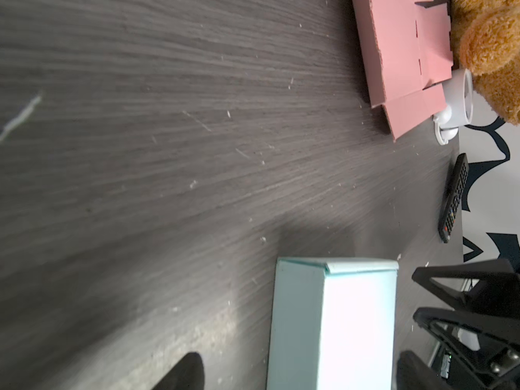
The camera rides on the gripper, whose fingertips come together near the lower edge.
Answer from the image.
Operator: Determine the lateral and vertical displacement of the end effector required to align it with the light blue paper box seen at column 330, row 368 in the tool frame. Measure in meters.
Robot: Right: 0.020 meters; down: 0.052 meters
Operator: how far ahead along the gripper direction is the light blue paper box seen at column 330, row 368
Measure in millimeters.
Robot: 37 millimeters
